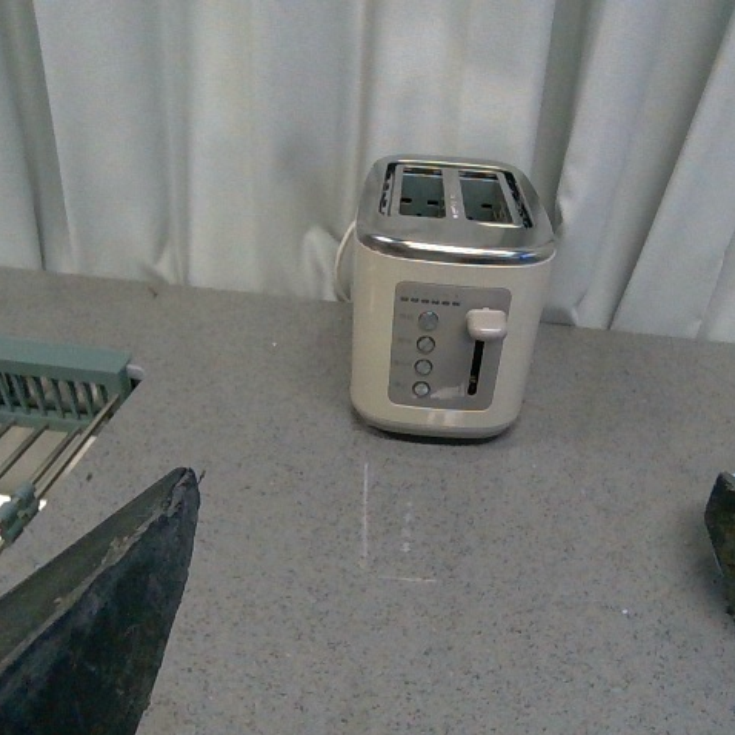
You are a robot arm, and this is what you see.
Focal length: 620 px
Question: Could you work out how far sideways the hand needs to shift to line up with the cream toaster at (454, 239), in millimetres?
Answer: Right: 36 millimetres

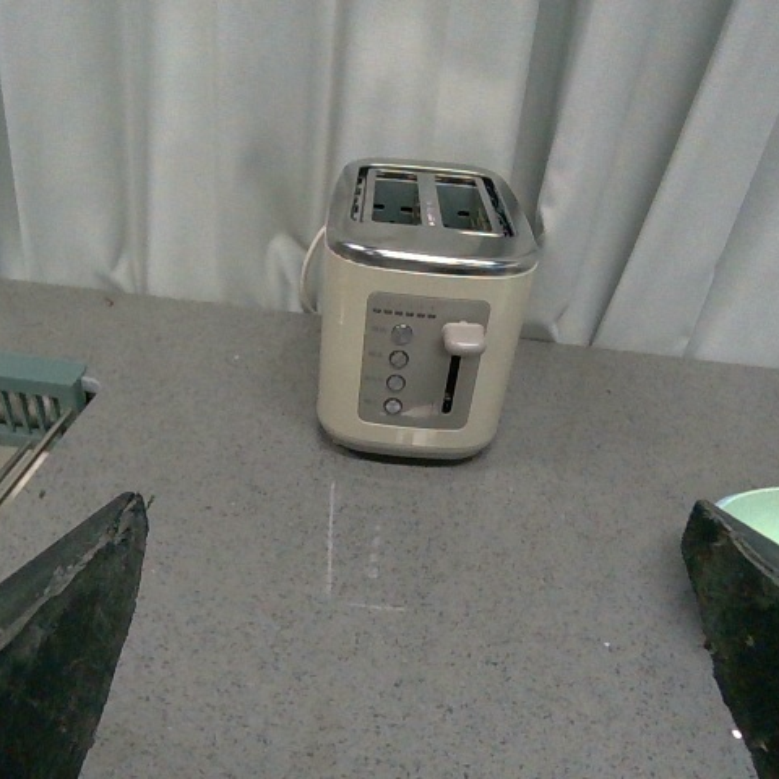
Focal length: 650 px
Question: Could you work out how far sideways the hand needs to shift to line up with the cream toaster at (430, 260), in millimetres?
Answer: Right: 44 millimetres

